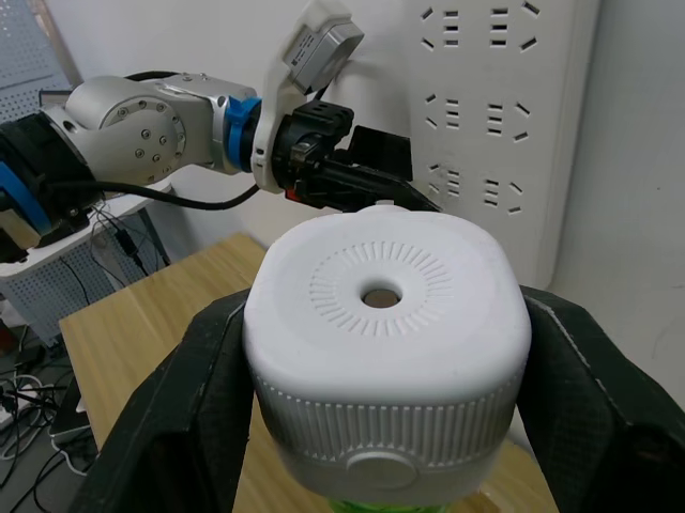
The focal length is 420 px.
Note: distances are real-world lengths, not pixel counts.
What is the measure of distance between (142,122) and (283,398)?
0.757ft

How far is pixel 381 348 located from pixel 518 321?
0.99 inches

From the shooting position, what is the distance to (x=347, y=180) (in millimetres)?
242

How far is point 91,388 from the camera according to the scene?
1.726 feet

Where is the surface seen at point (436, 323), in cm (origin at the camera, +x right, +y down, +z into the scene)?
(1.7, 1.3, 7.5)

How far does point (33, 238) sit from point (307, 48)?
0.617 feet

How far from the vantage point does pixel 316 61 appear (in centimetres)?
23.3

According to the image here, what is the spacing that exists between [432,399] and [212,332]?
0.040 metres

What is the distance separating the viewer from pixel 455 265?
87 mm

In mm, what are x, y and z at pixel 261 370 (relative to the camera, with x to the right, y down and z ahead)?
(-14, 20, 71)

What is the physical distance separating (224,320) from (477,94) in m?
0.179

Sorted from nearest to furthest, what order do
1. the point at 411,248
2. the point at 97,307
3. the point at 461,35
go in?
the point at 411,248 < the point at 461,35 < the point at 97,307

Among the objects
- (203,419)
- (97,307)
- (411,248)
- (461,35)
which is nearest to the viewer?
(203,419)

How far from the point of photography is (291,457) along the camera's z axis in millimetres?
80

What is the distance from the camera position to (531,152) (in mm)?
204

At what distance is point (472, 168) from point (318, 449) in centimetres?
19.5

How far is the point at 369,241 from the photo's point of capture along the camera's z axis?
0.319 feet

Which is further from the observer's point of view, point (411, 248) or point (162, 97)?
point (162, 97)

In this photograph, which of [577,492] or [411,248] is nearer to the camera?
[577,492]

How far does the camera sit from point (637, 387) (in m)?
0.061

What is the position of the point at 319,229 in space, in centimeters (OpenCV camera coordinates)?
(-0.6, -0.6, 10.3)

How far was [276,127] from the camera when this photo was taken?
0.833 feet

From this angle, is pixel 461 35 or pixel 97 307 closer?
pixel 461 35
